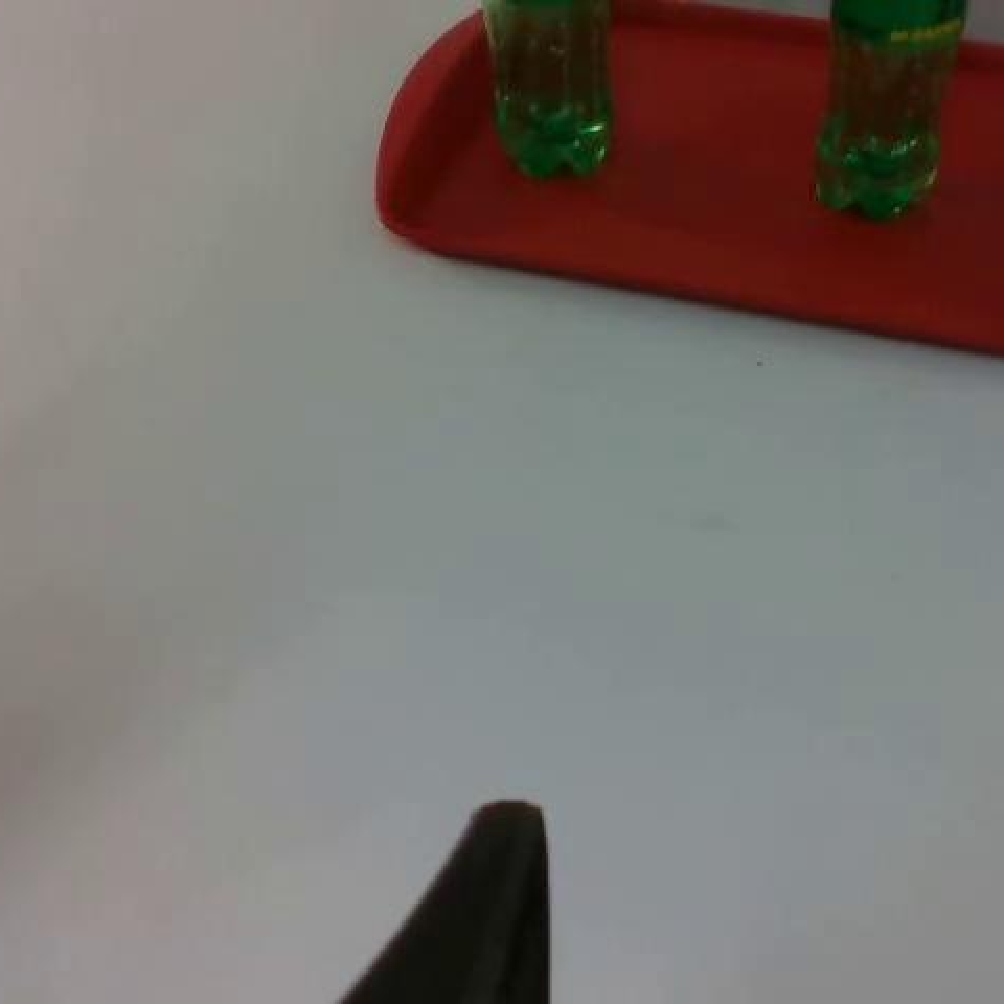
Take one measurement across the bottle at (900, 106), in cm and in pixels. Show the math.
Real span ≈ 5.2 cm
Edges: (831, 100), (940, 111)
Span in pixels = √((940 − 831)² + (111 − 100)²) = 110 px
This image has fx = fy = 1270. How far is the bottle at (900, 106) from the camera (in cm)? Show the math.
Depth = focal length × real span / span in pixels = 1270 × 5.2 / 110 = 60.0 cm
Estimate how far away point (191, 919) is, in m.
0.418
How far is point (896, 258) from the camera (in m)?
0.629
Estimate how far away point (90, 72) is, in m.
0.767
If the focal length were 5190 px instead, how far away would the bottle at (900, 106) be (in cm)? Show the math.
Depth = focal length × real span / span in pixels = 5190 × 5.2 / 110 = 245.3 cm
